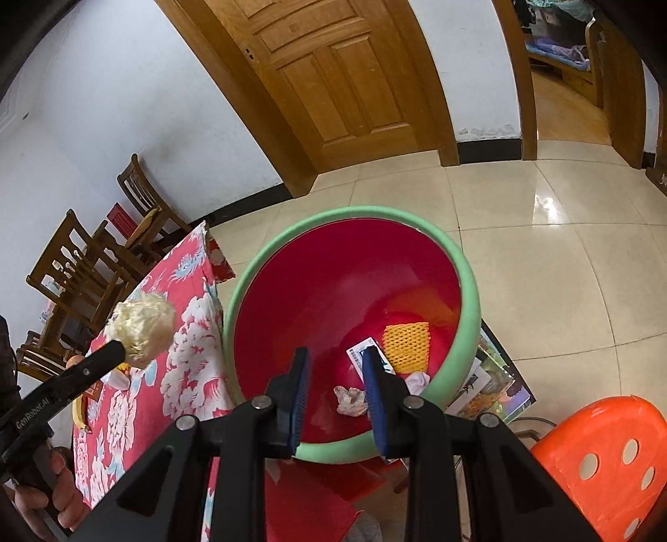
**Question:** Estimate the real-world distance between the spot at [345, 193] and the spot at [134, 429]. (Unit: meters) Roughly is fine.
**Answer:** 1.33 m.

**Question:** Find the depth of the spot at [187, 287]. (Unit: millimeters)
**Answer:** 309 mm.

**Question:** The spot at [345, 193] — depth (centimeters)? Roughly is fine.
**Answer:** 130 cm.

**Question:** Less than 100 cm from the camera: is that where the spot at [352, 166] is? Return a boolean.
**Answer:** False

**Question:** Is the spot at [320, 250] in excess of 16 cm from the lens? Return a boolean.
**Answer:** True

